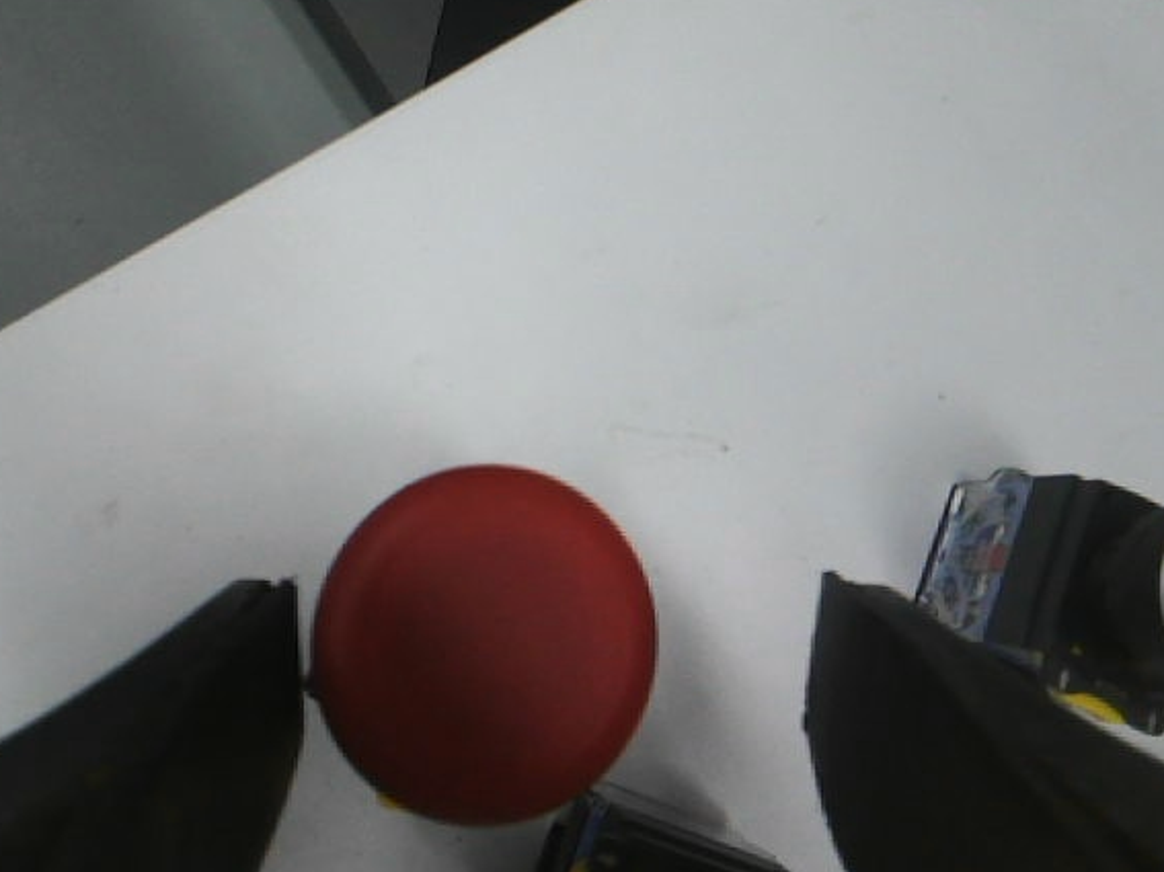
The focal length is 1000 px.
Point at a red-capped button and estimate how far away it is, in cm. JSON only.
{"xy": [485, 620], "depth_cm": 10.8}
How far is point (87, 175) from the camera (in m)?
0.883
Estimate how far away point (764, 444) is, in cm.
20.1
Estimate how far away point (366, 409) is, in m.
0.183
